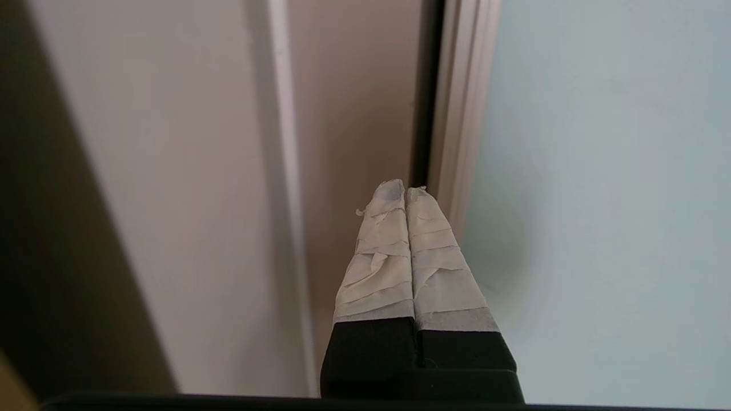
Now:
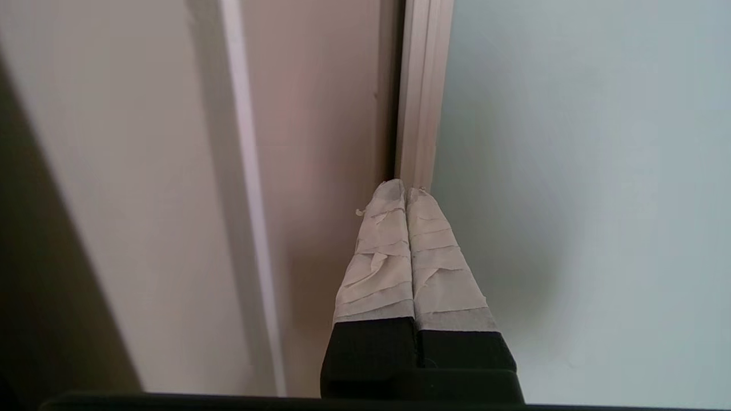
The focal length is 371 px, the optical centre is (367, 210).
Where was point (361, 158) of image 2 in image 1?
[397, 167]
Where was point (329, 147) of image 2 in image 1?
[369, 158]
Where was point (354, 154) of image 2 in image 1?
[392, 163]
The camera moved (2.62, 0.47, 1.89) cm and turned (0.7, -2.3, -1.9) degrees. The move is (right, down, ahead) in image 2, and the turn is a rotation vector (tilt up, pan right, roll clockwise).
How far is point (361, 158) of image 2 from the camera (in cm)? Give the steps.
In image 1: (397, 167)
Lens distortion: small
Corrected for the turn = (397, 167) rotated by (-0.7, 2.3, 1.9) degrees = (413, 173)
Parallax in x = 413 - 361 = 52 px
Pixels from centre = 413 - 367 = 46 px
Depth = (focal length * move right - pixels from centre * move ahead) / parallax = (371 * 2.62 - 46 * 1.89) / 52 = (972.02 - 86.94) / 52 = 885.08 / 52 = 17.0 cm
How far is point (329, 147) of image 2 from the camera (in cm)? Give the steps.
In image 1: (369, 158)
Lens distortion: small
Corrected for the turn = (369, 158) rotated by (-0.7, 2.3, 1.9) degrees = (386, 163)
Parallax in x = 386 - 329 = 57 px
Pixels from centre = 386 - 367 = 19 px
Depth = (focal length * move right - pixels from centre * move ahead) / parallax = (371 * 2.62 - 19 * 1.89) / 57 = (972.02 - 35.91) / 57 = 936.11 / 57 = 16.4 cm
